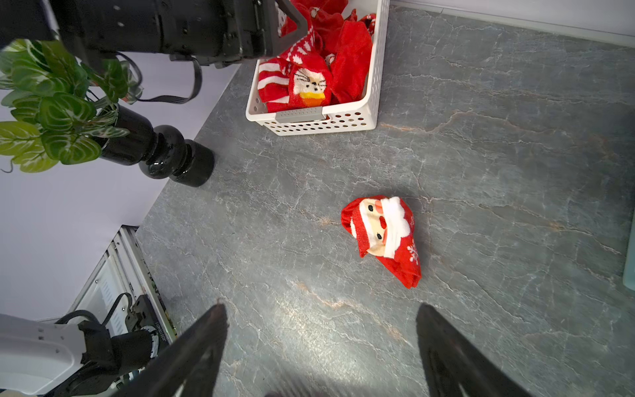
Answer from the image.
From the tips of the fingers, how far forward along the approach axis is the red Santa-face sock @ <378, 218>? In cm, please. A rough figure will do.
18 cm
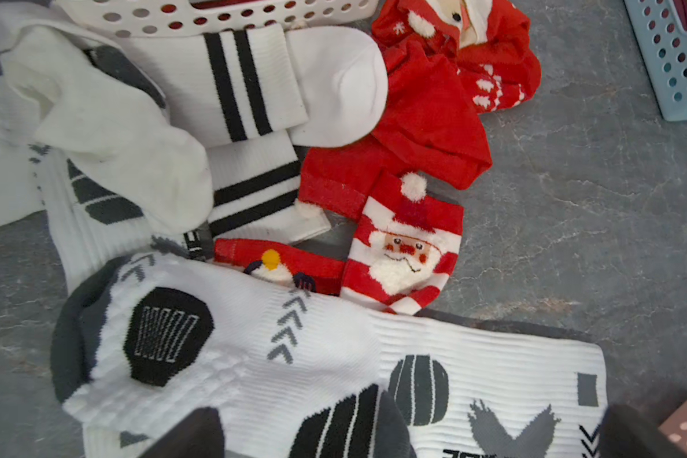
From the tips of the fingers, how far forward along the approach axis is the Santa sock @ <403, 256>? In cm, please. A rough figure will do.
17 cm
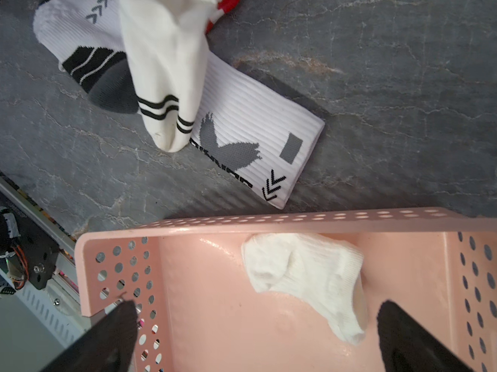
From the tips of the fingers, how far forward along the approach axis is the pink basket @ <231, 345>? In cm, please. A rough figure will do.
9 cm
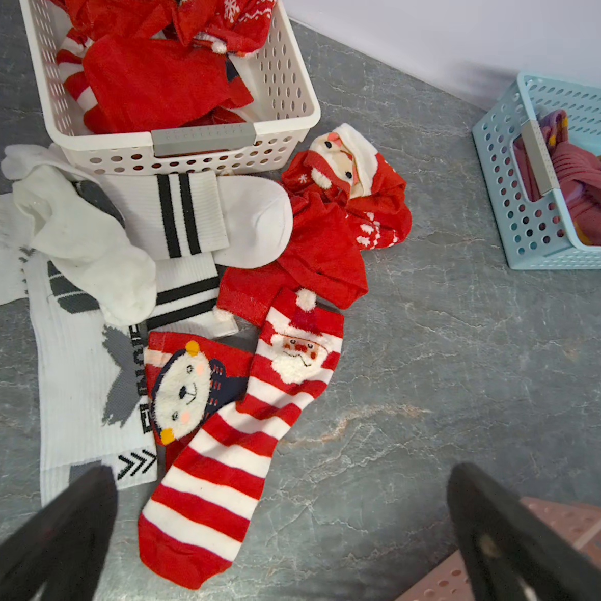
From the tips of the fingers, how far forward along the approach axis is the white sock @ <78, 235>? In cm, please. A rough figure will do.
18 cm
